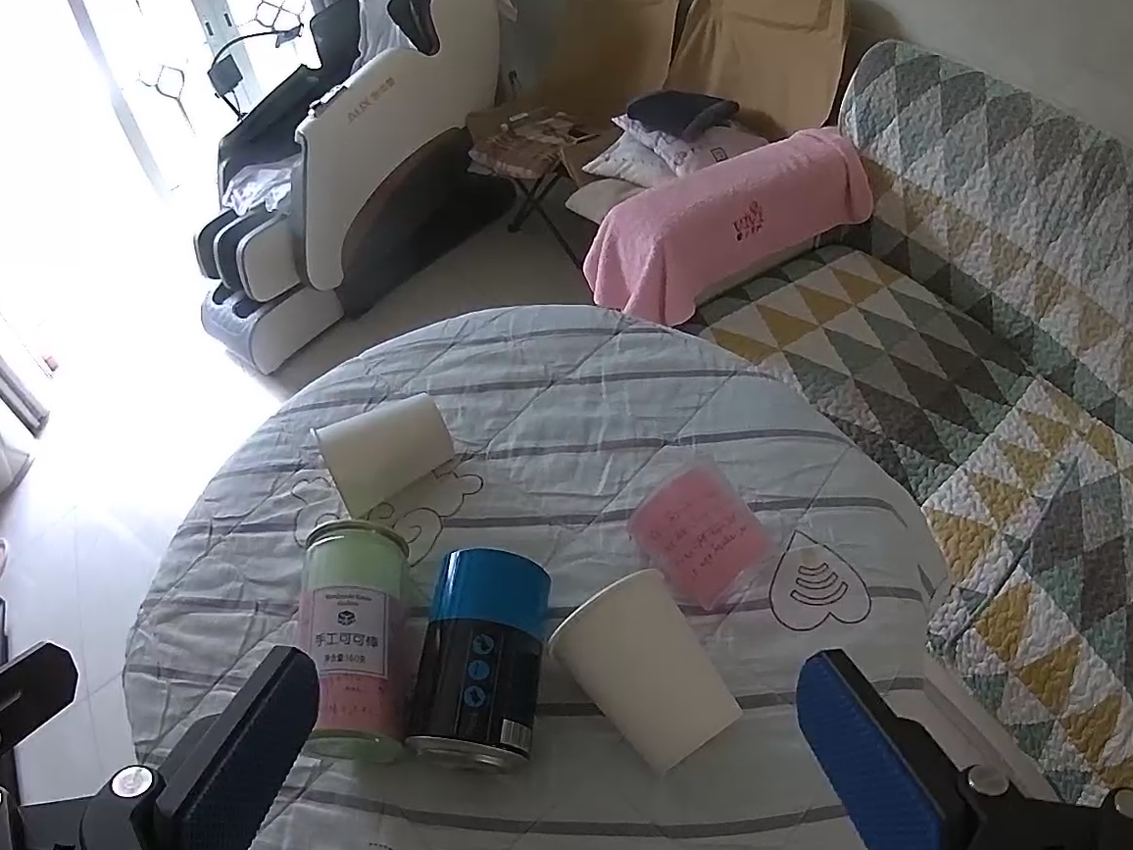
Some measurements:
Reply with right or left: which side of the blue-and-black can at 473,699 is the pink card at 697,530 on in the image?
right
Given a 0.1 m finger opening, is the blue-and-black can at 473,699 narrow enough? Reply YES or NO.
YES
In camera-relative terms, what left/right, up/down and forward/back movement carries the white paper cup at 631,650 to the position of the blue-and-black can at 473,699?
0.08 m to the left, 0.02 m down and 0.00 m back
In the displayed image, does the pink card at 697,530 lie down or up relative to the blue-and-black can at 473,699?
up
